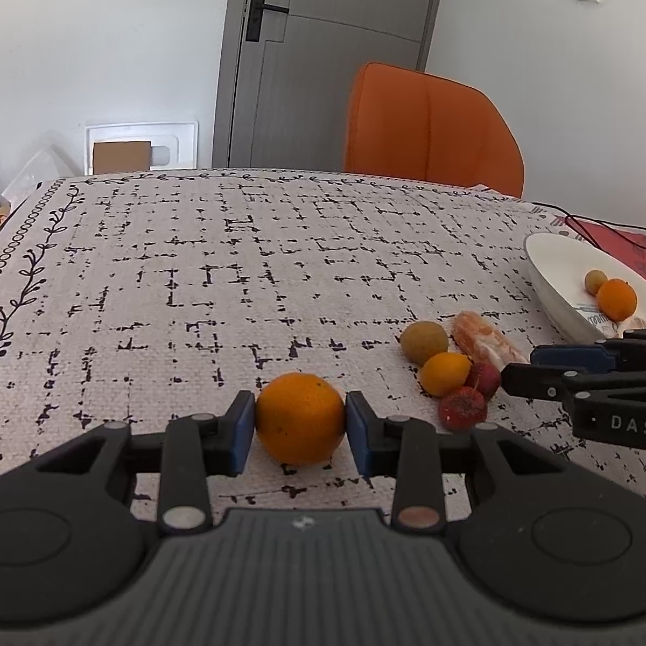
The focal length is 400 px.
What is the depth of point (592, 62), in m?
0.73
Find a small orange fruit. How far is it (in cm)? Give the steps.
Position in the image: (299, 408)
Edges: (300, 372), (300, 465)
Size in pixels = 465 - 372 = 93 px
Real size ~ 3.5 cm
Distance = focal length * real size / size in pixels = 400 * 3.5 / 93 = 15.1 cm
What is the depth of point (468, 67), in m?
1.25
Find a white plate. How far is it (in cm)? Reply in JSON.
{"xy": [562, 260], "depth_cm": 33.7}
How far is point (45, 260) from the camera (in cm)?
25.1
